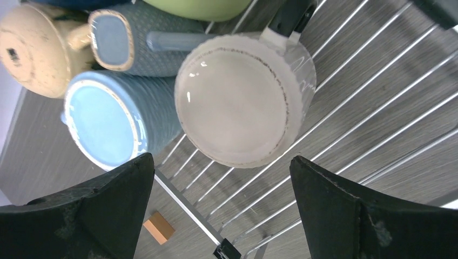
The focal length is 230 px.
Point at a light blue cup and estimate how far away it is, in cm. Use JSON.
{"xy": [120, 118], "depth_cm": 20.2}
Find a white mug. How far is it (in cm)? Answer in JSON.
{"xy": [245, 84], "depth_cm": 13.8}
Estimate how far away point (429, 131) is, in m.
0.22
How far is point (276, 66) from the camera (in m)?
0.13
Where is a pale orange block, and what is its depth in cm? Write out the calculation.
Location: (161, 230)
Edges: (150, 218), (169, 238)
Span in the image = sqrt((169 - 150)**2 + (238 - 218)**2) = 28 px
Actual span ~ 5.0 cm
Depth = focal length * actual span / span in the image = 230 * 5.0 / 28 = 41.1 cm
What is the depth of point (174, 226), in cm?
42.2
